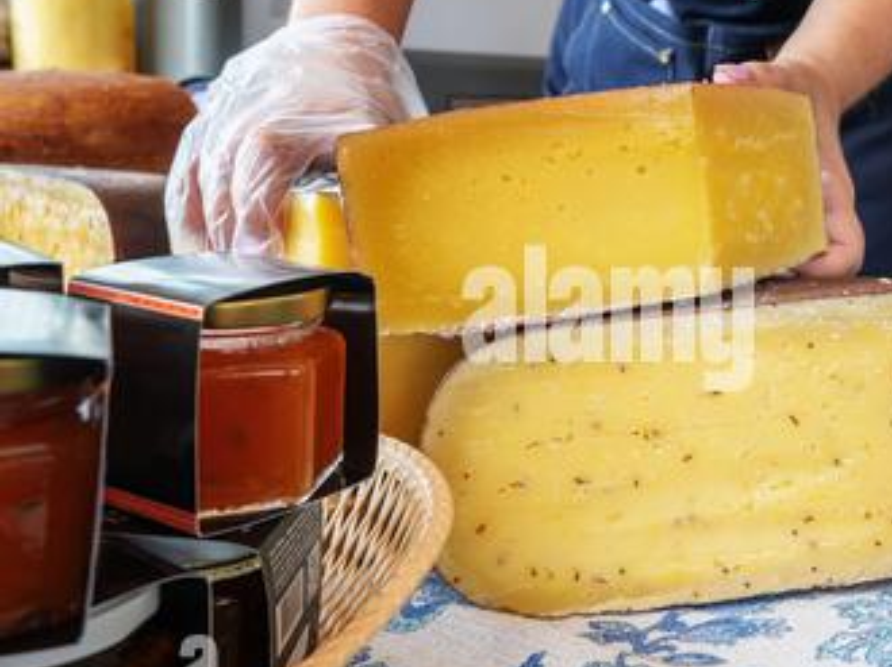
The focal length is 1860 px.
Lengthwise, the jar of honey at (268, 403) comes in at around 78 mm.
The actual distance between the clear plastic glove at (282, 128) and the wicker basket at (360, 579) is close to 327 mm.
The width across the jar of honey at (268, 403) works out to 51 mm.
The z-distance from the camera to the jar of honey at (268, 403) is 658 mm.
